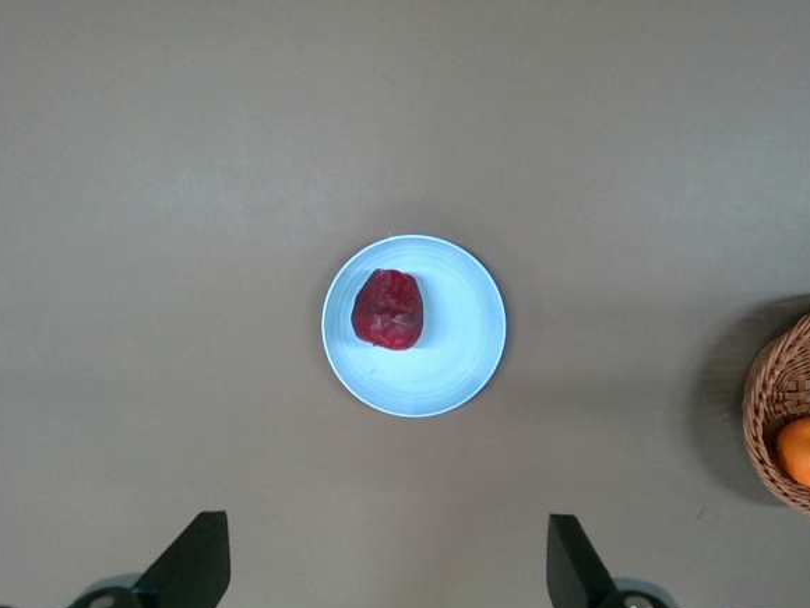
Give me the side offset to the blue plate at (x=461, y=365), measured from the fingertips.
0.054 m to the right
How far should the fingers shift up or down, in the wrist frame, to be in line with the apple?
0.061 m up
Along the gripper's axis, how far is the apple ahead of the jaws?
0.370 m
